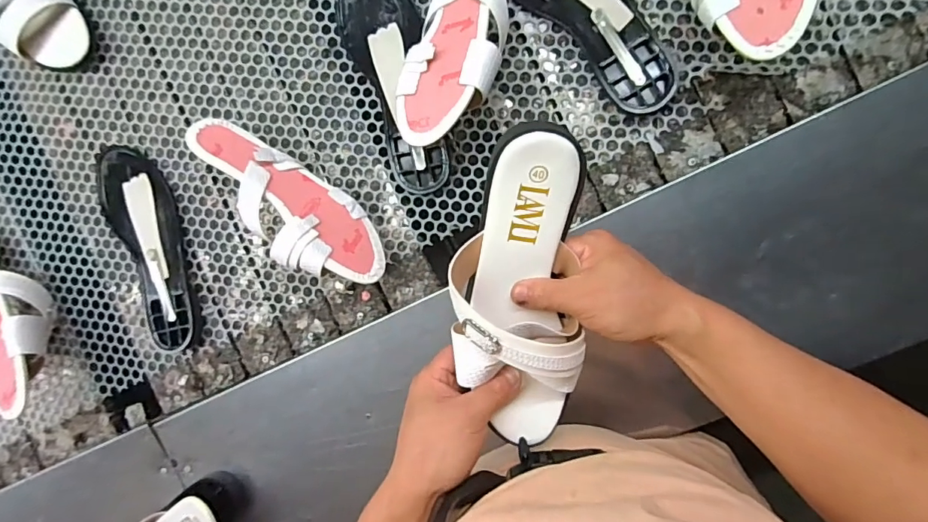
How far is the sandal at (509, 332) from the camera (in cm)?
35.0
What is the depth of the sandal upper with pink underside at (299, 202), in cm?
51.7
